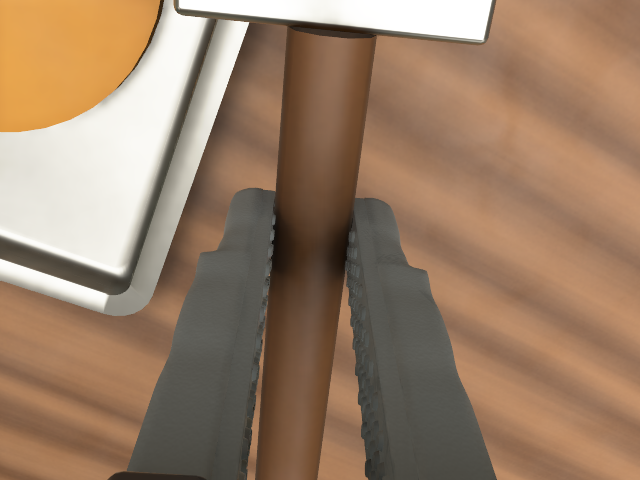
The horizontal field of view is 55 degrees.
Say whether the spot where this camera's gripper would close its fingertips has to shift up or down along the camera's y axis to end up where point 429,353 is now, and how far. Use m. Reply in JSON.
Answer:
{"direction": "down", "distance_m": 0.025}

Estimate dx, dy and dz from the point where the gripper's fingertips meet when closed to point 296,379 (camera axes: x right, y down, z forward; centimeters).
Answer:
(-0.4, 4.3, 0.0)

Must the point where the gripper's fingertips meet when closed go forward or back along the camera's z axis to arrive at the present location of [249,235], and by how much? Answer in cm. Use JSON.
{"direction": "back", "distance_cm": 3.1}

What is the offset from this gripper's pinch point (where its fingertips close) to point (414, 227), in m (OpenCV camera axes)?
(0.048, -0.001, 0.128)

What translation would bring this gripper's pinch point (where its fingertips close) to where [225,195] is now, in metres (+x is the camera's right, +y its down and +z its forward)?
(-0.042, -0.016, 0.119)

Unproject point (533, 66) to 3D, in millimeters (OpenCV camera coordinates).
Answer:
(91, -74, 262)

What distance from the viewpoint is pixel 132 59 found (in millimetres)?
245

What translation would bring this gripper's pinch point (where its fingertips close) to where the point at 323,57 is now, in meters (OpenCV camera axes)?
(0.003, -0.033, -0.039)

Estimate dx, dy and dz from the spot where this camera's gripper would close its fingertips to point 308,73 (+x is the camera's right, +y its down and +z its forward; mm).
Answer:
(0, -31, -36)

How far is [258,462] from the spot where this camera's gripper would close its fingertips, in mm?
80

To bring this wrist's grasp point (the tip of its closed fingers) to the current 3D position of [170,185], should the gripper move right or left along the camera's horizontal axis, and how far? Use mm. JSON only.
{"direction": "left", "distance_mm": 62}

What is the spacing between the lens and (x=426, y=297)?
12.1 cm

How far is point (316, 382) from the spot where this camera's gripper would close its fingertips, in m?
0.045

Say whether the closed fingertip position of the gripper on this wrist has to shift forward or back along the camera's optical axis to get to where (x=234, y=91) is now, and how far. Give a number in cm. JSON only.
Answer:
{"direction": "forward", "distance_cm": 9.7}

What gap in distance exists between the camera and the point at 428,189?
0.287m

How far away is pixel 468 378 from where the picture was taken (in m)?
0.339

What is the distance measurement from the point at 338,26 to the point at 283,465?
12.5 cm

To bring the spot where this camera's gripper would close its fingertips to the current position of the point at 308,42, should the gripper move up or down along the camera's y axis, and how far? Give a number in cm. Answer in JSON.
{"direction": "up", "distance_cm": 3.7}
